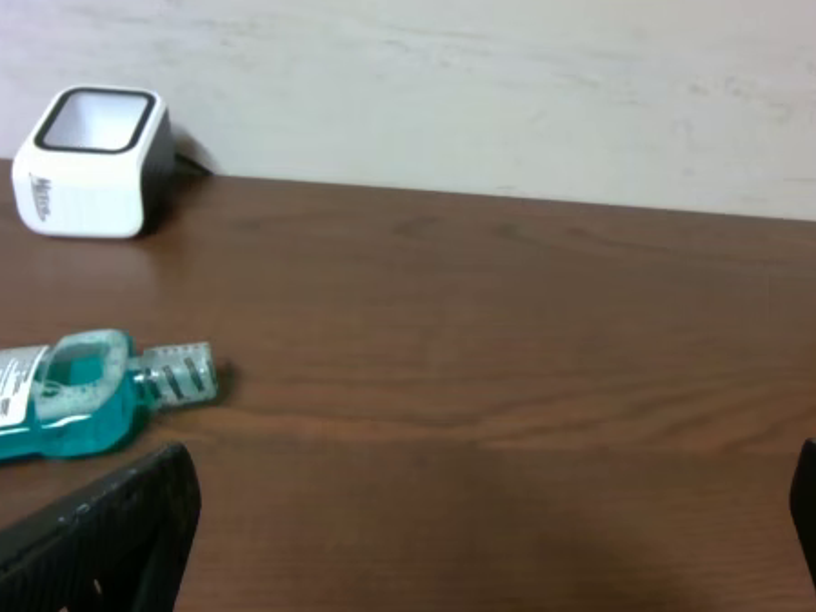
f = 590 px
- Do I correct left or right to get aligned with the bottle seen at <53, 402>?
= left
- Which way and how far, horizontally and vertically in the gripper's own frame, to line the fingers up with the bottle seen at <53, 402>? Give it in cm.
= 19.5 left, 8.6 down
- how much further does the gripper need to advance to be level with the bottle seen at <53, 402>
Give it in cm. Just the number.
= 14.2
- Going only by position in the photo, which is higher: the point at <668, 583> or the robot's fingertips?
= the robot's fingertips
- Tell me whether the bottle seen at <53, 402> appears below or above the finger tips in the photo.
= above
